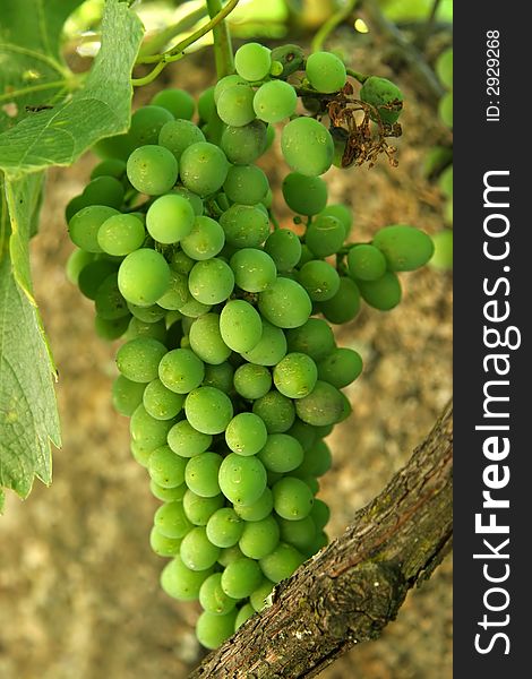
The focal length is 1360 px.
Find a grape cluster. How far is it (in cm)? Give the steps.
Location: (230, 324)
Edge pixels: (234, 627), (239, 52)
Size in the image = √((239 − 234)² + (627 − 52)²) = 575 px
Physical size ≈ 15.7 cm
Distance = focal length × physical size ÷ size in the image = 1360 × 15.7 ÷ 575 = 37.1 cm
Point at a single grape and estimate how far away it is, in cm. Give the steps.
Location: (307, 146)
Edge pixels: (293, 120), (322, 173)
Size in the image = √((322 − 293)² + (173 − 120)²) = 60 px
Physical size ≈ 1.6 cm
Distance = focal length × physical size ÷ size in the image = 1360 × 1.6 ÷ 60 = 36.3 cm
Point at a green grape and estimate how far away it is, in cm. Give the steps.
Location: (403, 247)
Edge pixels: (374, 238), (431, 256)
Size in the image = √((431 − 374)² + (256 − 238)²) = 60 px
Physical size ≈ 1.8 cm
Distance = focal length × physical size ÷ size in the image = 1360 × 1.8 ÷ 60 = 40.8 cm
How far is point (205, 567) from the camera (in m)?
0.38
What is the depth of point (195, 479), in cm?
36.9
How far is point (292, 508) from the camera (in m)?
0.37
